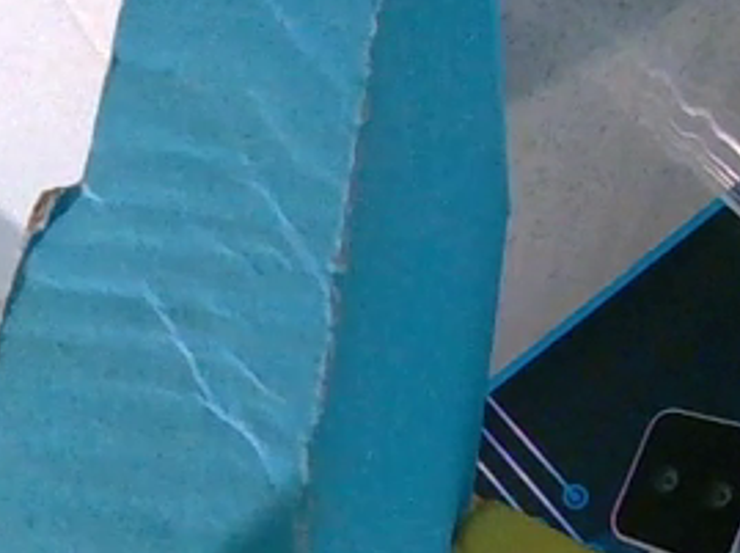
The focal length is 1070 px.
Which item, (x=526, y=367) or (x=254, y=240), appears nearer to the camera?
(x=254, y=240)

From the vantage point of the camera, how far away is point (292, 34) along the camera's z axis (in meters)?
0.08

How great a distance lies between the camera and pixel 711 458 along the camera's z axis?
0.30 metres

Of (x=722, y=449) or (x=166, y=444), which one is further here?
(x=722, y=449)

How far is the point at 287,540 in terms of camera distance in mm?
73

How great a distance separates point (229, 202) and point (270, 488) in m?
0.02

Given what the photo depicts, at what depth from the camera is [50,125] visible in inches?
9.91

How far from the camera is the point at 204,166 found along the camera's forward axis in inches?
3.14

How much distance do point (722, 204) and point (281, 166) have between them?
2.630 ft

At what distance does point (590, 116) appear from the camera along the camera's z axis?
48.5cm

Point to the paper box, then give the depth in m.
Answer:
[265,359], 0.076 m

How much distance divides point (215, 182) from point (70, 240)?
0.01 metres

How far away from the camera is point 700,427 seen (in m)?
0.30

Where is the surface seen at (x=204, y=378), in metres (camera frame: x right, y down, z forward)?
(-0.012, 0.007, 0.075)

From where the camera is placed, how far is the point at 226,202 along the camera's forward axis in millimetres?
79

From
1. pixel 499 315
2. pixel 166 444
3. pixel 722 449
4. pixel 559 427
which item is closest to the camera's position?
pixel 166 444

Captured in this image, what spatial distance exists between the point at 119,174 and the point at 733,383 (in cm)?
77.1

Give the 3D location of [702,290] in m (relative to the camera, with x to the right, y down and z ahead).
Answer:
(0.245, 0.012, 0.823)
